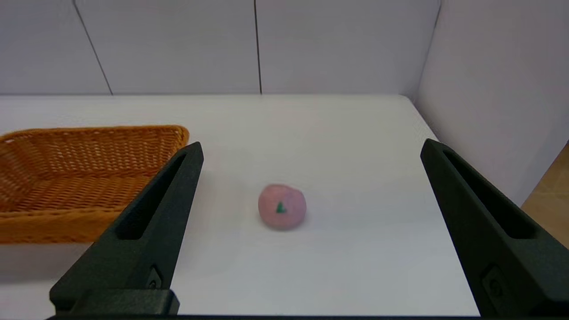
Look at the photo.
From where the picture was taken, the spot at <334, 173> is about 17 in away.
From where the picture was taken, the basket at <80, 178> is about 18 in away.
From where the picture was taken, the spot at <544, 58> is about 13 in away.
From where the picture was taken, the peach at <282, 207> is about 13 in away.
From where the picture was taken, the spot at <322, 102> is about 24 in away.
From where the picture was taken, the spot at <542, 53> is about 13 in away.
